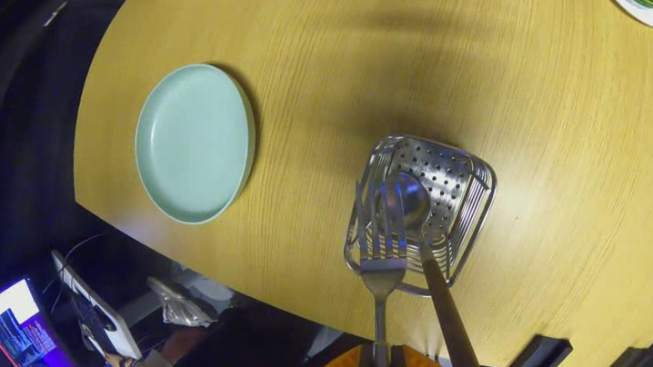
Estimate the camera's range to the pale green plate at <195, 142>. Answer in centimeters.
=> Approximately 34 cm
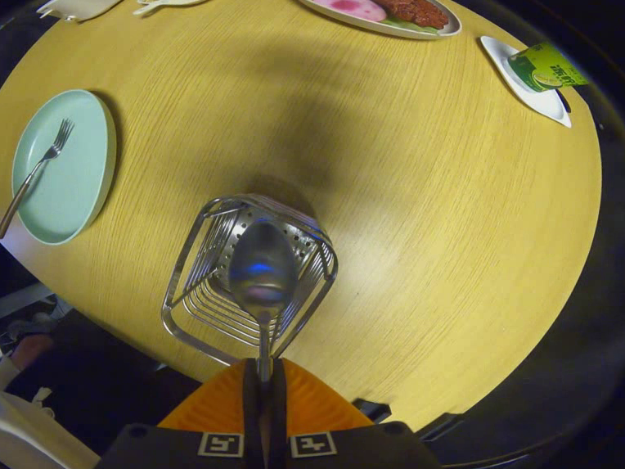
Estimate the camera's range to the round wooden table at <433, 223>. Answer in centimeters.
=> Approximately 22 cm
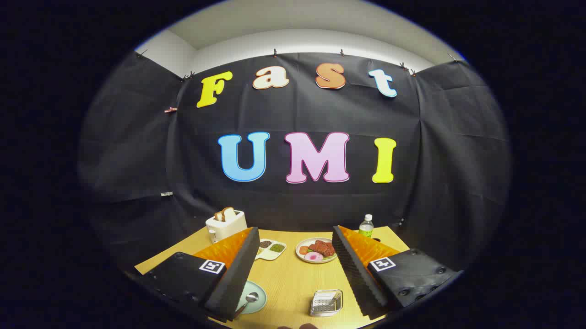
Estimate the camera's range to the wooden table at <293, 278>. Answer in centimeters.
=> Approximately 40 cm
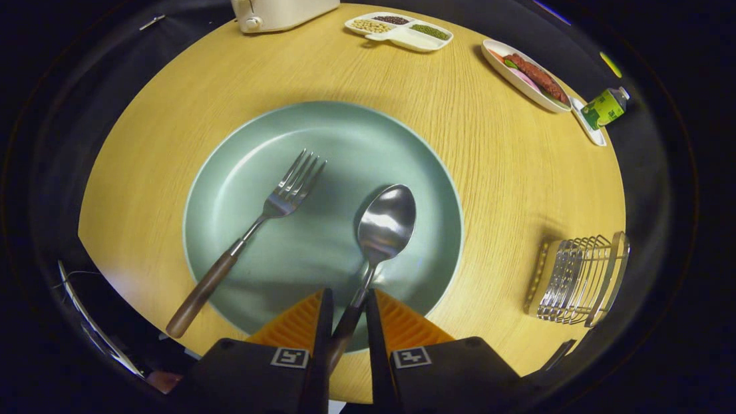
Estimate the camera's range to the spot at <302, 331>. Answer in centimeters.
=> Approximately 9 cm
